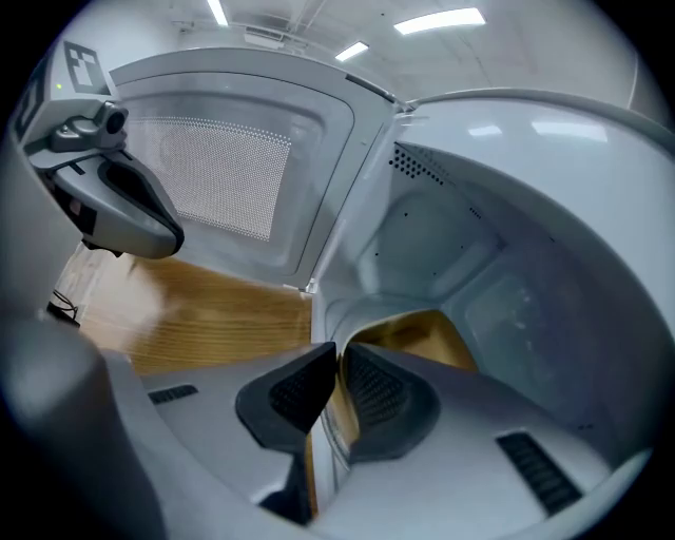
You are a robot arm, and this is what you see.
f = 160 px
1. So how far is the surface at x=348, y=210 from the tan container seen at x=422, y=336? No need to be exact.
around 151 mm
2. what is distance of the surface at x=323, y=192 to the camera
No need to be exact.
around 132 mm
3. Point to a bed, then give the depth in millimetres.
The camera can't see the bed from here.
